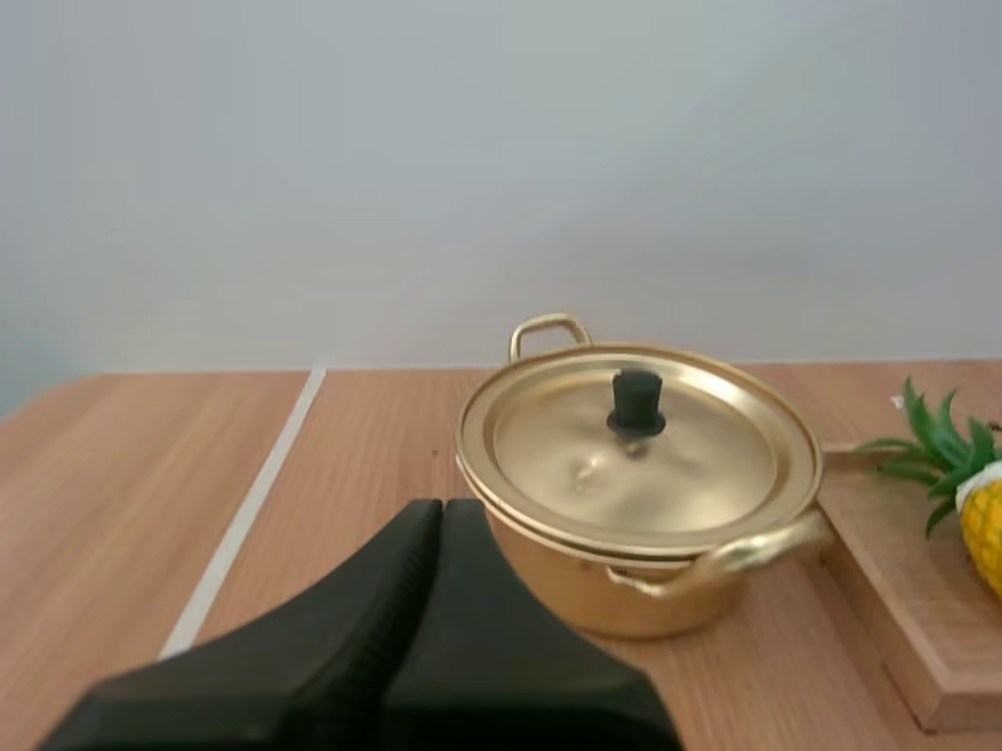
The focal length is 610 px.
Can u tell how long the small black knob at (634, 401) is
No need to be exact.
0.03 m

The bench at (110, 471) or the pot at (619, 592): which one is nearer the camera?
the pot

